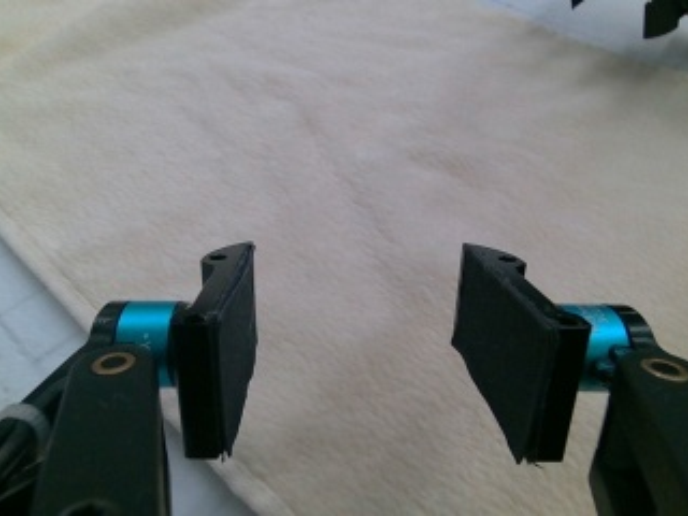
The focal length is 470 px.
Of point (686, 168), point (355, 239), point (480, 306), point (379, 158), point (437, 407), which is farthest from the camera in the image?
point (686, 168)

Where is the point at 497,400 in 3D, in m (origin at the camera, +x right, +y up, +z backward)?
(0.028, -0.026, -0.087)

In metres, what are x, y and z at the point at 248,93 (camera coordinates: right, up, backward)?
(-0.051, 0.087, -0.245)

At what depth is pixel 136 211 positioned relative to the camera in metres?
0.179

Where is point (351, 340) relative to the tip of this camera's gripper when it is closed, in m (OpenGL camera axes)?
(0.001, -0.020, -0.045)

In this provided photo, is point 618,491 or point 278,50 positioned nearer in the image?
point 618,491

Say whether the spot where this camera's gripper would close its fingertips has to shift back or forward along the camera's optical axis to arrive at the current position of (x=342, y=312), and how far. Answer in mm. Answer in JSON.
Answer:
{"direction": "forward", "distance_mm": 51}

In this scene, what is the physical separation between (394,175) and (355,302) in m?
0.076

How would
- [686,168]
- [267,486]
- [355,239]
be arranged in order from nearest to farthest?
[267,486] → [355,239] → [686,168]

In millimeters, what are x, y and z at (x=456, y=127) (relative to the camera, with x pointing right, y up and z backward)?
(59, 69, -251)

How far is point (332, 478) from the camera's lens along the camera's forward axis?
129 millimetres

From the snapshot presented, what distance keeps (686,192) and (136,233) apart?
259 mm

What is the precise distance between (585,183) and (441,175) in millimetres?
73

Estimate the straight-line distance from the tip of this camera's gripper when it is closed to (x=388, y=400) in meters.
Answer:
0.051

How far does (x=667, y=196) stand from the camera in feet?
0.779

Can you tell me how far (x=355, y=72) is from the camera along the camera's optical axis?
0.907ft

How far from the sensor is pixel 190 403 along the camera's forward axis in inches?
2.89

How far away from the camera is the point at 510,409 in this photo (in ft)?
0.269

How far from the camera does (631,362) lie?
0.068 meters

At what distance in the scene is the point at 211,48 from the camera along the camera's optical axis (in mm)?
272

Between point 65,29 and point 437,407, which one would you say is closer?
point 437,407

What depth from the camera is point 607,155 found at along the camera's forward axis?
25.4 cm

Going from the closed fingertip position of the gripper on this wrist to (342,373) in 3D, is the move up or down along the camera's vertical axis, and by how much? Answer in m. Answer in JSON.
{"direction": "down", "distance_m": 0.029}

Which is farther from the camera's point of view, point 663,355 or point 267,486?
point 267,486

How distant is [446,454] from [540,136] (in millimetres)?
186

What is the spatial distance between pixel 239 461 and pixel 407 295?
0.269ft

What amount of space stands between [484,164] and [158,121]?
0.524 ft
